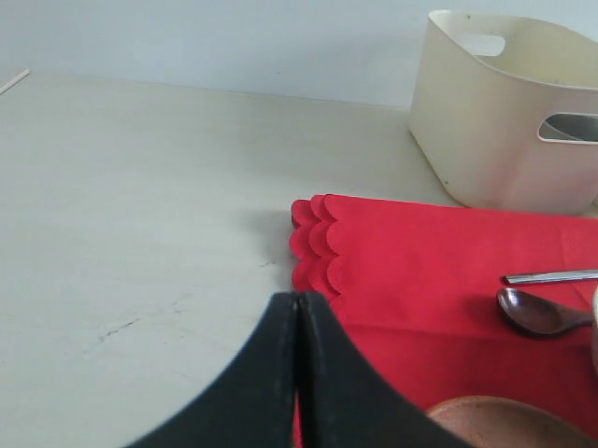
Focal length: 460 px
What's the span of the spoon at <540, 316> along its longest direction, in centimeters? Somewhere around 5.9 centimeters.
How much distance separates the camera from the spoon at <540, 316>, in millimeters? About 348 millimeters.
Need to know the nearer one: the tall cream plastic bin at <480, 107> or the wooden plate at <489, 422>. The wooden plate is nearer.
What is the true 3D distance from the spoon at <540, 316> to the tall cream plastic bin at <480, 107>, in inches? My estimate is 7.5 inches.
